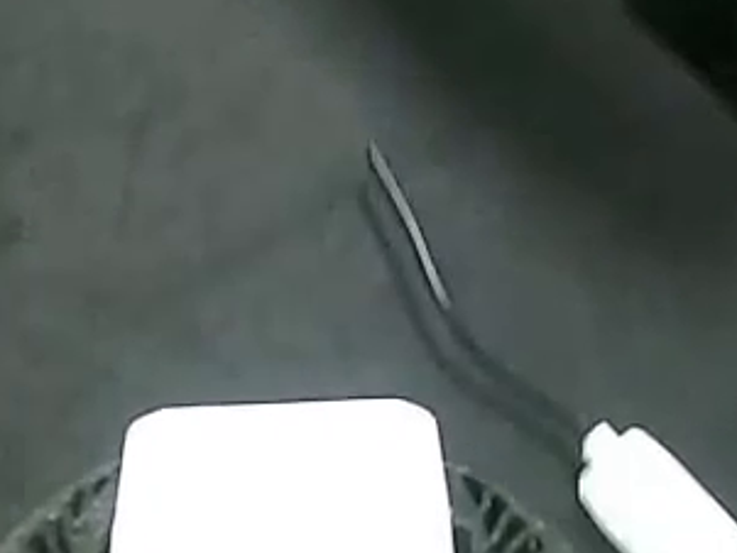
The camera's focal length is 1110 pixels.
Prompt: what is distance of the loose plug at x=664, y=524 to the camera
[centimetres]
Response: Maybe 35.2cm.

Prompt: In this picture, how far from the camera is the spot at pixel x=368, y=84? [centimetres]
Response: About 43.3cm.

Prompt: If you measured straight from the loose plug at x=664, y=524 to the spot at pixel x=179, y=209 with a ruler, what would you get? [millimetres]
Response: Just about 194mm.

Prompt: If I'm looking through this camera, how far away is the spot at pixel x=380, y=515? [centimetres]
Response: The depth is 11.2cm.

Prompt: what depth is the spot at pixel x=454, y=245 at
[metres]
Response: Close to 0.408m.

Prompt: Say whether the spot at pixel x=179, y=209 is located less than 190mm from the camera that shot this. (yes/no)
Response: No

